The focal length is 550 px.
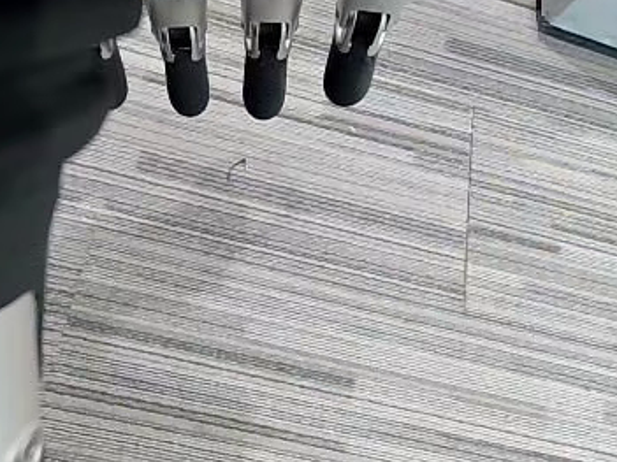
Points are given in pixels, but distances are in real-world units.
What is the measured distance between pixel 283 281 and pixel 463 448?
0.258 meters

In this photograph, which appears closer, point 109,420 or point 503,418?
point 109,420

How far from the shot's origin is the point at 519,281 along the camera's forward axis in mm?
710

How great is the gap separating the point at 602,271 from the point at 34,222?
795 mm

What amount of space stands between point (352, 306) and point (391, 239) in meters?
0.099

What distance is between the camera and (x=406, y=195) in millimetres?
703

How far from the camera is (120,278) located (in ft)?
1.845

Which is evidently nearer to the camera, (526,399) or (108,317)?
(108,317)

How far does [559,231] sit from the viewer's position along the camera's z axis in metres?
0.752

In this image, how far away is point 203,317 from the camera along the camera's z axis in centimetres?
57.6

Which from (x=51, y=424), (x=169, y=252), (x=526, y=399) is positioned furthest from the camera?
(x=526, y=399)

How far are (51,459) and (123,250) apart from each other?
0.216 meters

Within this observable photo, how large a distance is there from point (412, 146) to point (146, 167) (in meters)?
0.335

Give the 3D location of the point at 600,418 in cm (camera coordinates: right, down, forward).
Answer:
(32.5, 21.3, 68.1)

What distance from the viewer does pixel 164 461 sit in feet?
1.697

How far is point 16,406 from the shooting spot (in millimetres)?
78

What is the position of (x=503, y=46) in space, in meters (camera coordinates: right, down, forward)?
(0.267, -0.258, 0.829)

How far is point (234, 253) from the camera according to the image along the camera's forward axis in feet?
2.004

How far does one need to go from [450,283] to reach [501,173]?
6.89 inches

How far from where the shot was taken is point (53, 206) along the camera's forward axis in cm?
6.5

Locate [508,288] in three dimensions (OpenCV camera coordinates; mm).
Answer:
(234, 69, 701)

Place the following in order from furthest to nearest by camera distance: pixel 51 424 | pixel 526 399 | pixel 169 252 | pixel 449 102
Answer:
pixel 449 102 > pixel 526 399 > pixel 169 252 > pixel 51 424

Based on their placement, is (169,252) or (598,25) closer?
(169,252)
